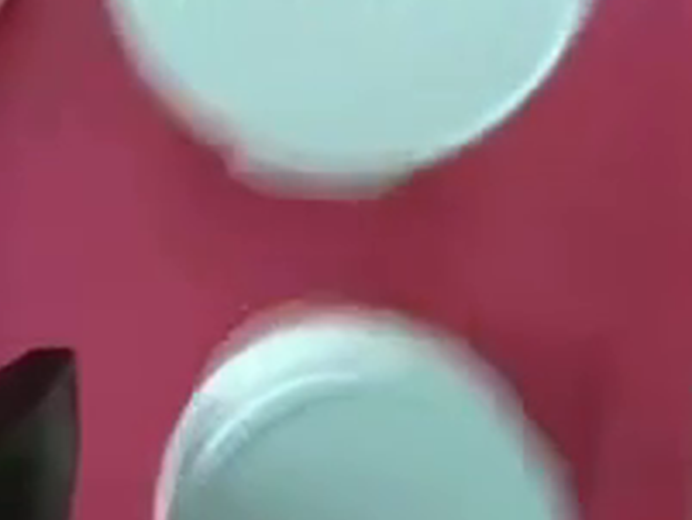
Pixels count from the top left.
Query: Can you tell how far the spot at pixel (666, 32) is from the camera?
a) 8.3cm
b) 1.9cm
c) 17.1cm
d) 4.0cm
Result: c
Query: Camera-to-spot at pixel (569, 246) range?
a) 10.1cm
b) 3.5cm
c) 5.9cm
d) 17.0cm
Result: d
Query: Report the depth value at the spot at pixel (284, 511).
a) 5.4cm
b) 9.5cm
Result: b
